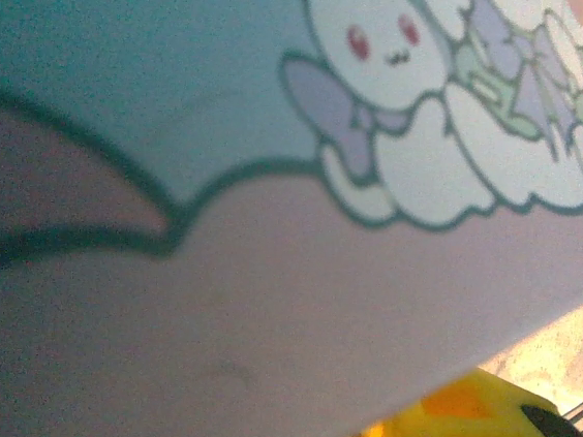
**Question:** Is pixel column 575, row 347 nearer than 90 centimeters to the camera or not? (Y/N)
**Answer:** Y.

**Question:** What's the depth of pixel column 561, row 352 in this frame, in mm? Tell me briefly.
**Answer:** The estimated depth of pixel column 561, row 352 from the camera is 385 millimeters.

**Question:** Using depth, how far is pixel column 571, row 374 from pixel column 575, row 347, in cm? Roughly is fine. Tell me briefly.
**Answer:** Measured point to point, pixel column 571, row 374 and pixel column 575, row 347 are 3 centimeters apart.

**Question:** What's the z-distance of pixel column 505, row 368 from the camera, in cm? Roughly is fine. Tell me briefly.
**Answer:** Measured from the camera, pixel column 505, row 368 is 32 centimeters away.

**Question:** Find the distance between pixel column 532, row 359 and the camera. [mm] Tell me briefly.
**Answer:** The range from the camera to pixel column 532, row 359 is 345 millimeters.

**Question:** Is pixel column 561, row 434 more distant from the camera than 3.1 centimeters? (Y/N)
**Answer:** Y.

